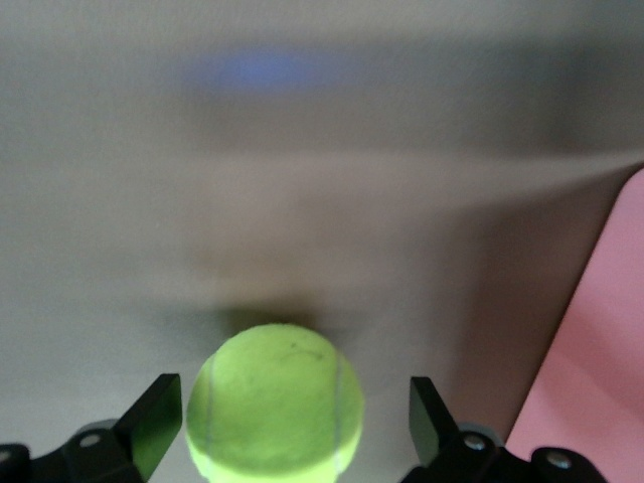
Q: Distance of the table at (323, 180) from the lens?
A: 136 mm
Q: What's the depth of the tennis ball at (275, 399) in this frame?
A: 128 mm
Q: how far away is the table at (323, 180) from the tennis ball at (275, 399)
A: 76 mm
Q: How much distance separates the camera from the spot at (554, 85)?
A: 126 mm
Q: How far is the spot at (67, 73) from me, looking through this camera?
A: 111 mm
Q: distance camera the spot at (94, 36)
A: 107 mm
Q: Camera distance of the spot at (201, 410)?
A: 131 mm
